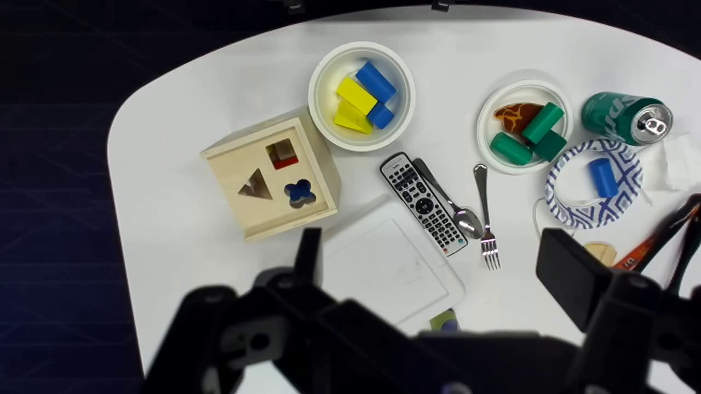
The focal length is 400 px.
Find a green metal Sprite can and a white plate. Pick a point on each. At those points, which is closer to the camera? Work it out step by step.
Green metal Sprite can: pixel (631, 118), depth ≈ 52.8 cm
White plate: pixel (529, 91), depth ≈ 62.7 cm
Comparison: 52.8 < 62.7
Closer: green metal Sprite can
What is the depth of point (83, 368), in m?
1.906
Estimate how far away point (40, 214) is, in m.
1.633
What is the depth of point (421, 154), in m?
0.668
